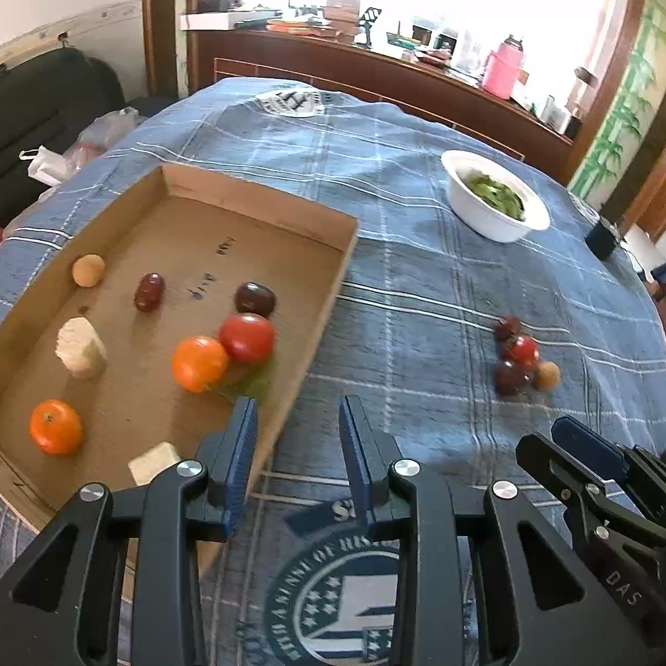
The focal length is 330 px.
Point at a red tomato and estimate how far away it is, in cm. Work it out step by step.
Location: (247, 337)
Edges: (217, 336), (274, 340)
Apparent size = sqrt((274 - 217)^2 + (340 - 336)^2) = 57 px
Physical size ≈ 3.5 cm
Distance = focal length * physical size / apparent size = 330 * 3.5 / 57 = 20.3 cm
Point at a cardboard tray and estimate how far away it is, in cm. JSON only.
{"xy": [303, 312], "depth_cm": 24.5}
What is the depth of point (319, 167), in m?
0.363
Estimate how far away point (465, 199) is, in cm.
30.7
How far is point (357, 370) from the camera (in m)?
0.226
